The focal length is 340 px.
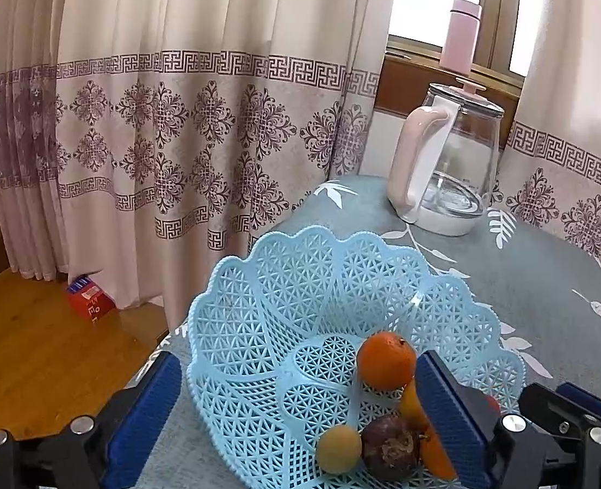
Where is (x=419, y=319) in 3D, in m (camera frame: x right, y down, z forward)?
(0.094, 0.058, 0.250)

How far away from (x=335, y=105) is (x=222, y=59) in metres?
0.24

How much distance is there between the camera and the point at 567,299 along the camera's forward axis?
33.5cm

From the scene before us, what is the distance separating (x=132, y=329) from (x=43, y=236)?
56.3cm

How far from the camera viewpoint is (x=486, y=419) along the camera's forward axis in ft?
0.23

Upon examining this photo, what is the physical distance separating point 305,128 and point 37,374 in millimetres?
1136

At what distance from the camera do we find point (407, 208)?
0.42m

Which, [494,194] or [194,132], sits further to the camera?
[194,132]

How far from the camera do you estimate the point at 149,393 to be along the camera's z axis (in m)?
0.08

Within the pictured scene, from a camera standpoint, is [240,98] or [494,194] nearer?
[494,194]

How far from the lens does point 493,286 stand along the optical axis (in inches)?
13.26

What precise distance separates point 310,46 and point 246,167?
0.30 m

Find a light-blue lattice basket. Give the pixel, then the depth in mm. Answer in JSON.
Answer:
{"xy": [277, 302], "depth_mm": 227}

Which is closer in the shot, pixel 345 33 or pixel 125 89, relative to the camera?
pixel 345 33

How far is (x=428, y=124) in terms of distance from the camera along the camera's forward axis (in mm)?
341

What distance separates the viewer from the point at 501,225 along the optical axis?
481mm

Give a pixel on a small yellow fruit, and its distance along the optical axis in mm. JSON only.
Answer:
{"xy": [340, 449], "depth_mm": 149}

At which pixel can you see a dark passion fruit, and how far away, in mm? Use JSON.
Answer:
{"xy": [391, 446], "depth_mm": 149}

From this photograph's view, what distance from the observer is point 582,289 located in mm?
359

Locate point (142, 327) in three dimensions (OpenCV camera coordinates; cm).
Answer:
(-55.9, 28.8, 106.9)
